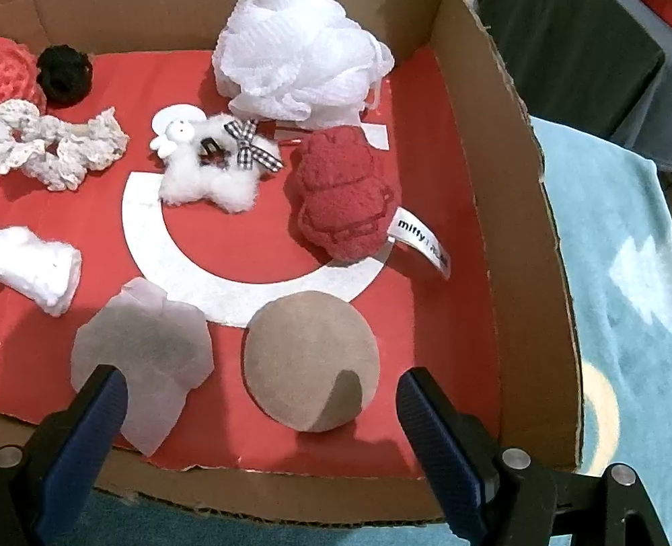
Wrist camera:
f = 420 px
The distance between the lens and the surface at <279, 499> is 4.4 in.
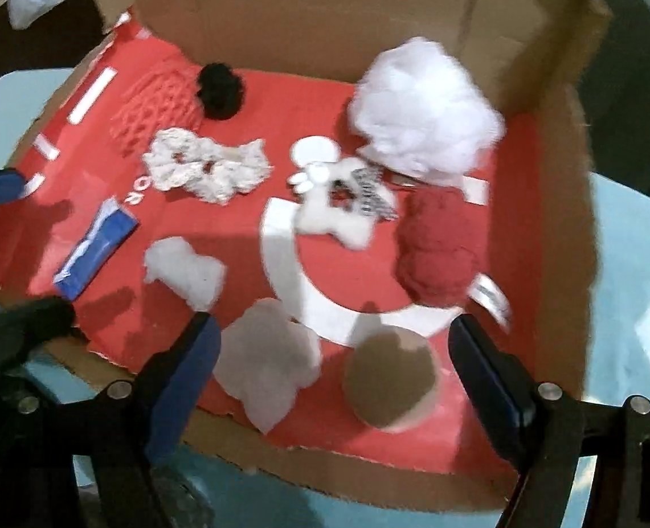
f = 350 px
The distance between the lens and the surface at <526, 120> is 8.5 in.
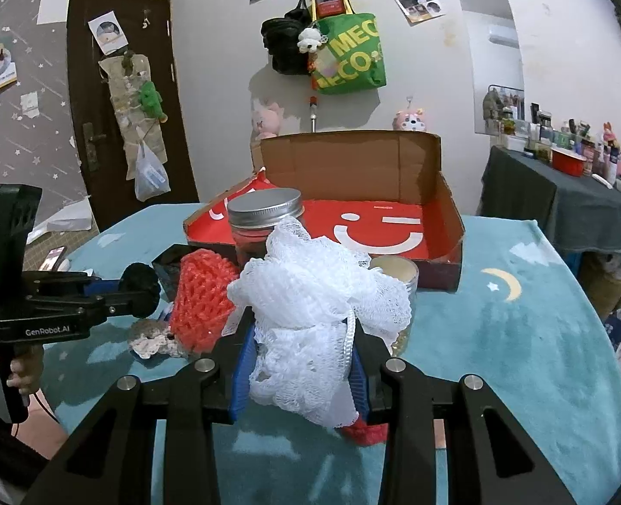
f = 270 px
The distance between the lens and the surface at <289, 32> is 33.7 in.
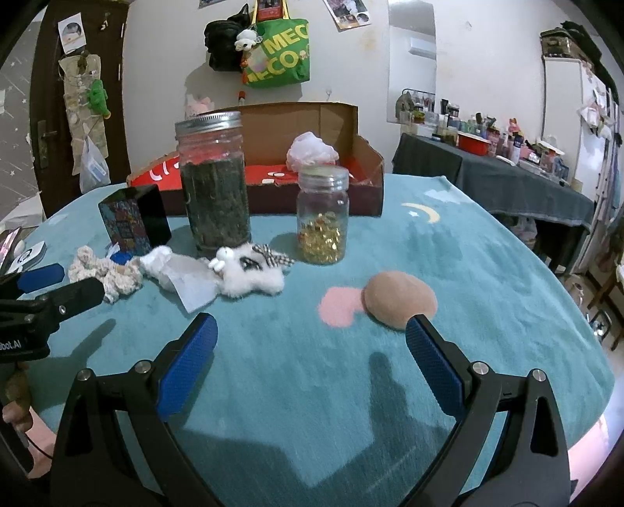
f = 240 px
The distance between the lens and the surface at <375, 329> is 5.7 in.
